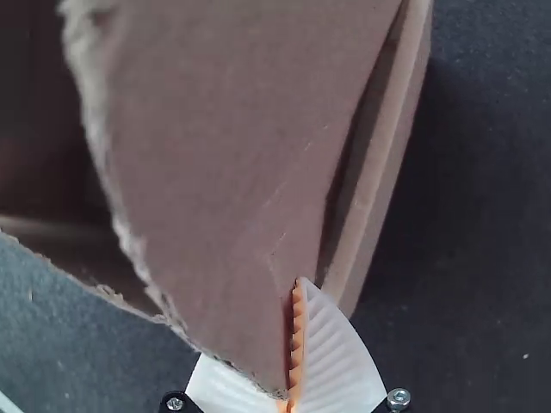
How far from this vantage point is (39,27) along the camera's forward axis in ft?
0.589

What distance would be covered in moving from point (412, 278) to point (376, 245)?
2.3 centimetres

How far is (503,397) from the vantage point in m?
0.198

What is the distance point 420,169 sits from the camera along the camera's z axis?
205 mm

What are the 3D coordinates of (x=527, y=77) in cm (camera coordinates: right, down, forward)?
(11.5, -6.6, 18.5)

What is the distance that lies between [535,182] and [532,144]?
0.018 m

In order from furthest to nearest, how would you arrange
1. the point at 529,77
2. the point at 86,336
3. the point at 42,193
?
the point at 86,336 → the point at 42,193 → the point at 529,77

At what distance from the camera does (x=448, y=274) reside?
20.4cm

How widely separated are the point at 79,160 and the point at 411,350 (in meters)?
0.205

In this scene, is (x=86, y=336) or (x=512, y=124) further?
(x=86, y=336)

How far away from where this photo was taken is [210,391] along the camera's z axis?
0.110 meters

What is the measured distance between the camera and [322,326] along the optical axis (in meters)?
0.122

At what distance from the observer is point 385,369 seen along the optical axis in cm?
21.6

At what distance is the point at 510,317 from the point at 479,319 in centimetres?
1.6

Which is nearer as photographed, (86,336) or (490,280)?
(490,280)

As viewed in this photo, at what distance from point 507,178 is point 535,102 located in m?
0.040

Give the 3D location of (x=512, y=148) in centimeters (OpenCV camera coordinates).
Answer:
(10.5, -3.1, 19.1)

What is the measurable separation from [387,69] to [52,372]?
0.981 feet

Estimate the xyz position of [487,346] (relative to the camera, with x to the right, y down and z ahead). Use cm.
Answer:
(9.9, 6.2, 20.0)

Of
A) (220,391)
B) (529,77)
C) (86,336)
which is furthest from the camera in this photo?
(86,336)

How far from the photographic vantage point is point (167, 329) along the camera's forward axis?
0.252 metres

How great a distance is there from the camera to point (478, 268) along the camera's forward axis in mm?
200

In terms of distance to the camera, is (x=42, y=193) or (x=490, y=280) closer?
(x=490, y=280)
